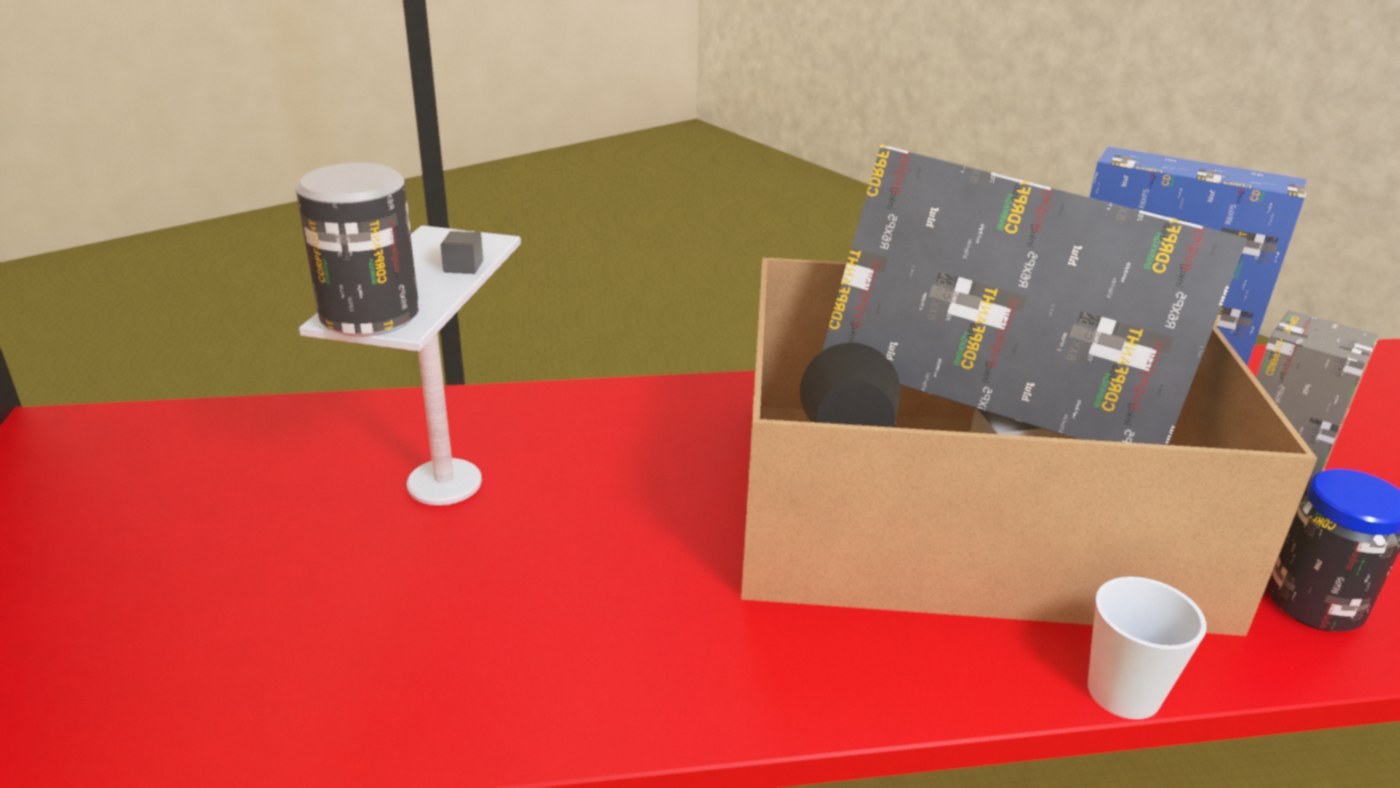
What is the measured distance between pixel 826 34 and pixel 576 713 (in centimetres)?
394.8

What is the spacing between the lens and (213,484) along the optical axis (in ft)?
3.149

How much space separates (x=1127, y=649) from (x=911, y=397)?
1.342 feet

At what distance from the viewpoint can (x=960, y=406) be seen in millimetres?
1079

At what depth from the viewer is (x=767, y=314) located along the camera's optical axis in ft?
3.419

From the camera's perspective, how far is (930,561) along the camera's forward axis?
2.666ft

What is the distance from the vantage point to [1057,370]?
90.1 centimetres

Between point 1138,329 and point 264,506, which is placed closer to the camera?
point 1138,329

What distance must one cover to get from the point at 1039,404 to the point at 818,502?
24.9cm

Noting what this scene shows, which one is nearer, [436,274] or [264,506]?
[436,274]

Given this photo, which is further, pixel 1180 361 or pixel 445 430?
pixel 445 430

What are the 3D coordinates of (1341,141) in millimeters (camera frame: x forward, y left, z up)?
(2904, -1783, 702)

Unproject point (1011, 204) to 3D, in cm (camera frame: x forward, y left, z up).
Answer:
(88.5, -26.4, 16.1)

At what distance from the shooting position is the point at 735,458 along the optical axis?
1.020 metres

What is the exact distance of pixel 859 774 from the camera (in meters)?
0.730

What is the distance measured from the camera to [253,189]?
3.867 m

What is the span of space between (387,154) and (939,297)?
3.641 meters
